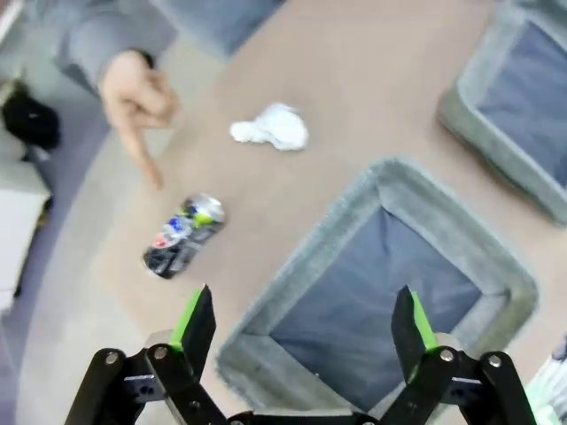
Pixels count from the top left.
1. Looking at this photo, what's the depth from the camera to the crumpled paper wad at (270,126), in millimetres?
Maybe 358 millimetres.
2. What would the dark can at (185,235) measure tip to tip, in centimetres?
It's about 12.0 centimetres long.
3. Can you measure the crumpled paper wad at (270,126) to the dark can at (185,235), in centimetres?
Estimated: 16.1 centimetres.
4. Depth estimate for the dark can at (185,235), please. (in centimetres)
I'd estimate 36.6 centimetres.
